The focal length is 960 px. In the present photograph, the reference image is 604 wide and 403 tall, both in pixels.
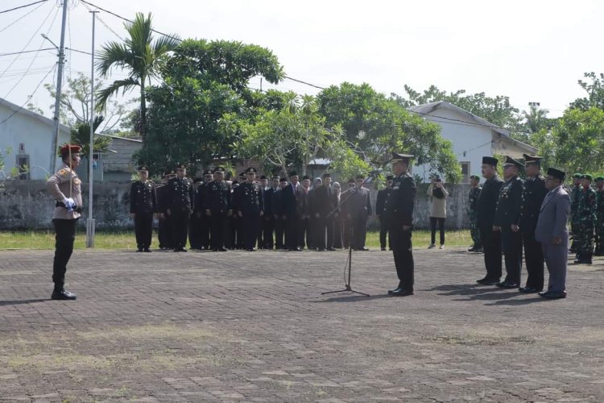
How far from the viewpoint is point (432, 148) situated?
3719cm

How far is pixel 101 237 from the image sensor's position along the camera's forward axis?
30.4 m

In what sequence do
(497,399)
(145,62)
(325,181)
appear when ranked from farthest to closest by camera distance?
(145,62) > (325,181) > (497,399)

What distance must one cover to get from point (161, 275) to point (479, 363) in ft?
29.8

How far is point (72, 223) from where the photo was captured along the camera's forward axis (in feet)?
41.2

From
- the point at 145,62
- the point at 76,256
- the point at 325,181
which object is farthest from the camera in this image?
the point at 145,62

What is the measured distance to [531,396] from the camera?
267 inches

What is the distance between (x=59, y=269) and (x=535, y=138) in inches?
970

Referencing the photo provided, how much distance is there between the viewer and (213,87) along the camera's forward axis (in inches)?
1412

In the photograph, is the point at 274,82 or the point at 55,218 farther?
the point at 274,82

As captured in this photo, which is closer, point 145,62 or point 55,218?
point 55,218

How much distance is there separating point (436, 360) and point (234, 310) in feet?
12.5

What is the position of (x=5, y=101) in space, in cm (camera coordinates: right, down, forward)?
(-1476, -495, 4756)

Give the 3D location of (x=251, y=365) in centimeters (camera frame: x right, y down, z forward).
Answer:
(-42, 135, 789)

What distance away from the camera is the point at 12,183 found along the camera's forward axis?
33.8 meters

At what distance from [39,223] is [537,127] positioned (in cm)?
5270

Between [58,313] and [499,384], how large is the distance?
575 centimetres

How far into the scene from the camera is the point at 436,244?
28562 mm

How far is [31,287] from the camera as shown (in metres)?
14.1

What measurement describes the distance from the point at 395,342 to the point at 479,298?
444 cm

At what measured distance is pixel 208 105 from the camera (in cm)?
3531

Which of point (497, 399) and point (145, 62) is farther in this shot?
point (145, 62)

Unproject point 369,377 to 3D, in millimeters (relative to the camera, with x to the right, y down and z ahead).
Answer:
(522, 1367, 7426)
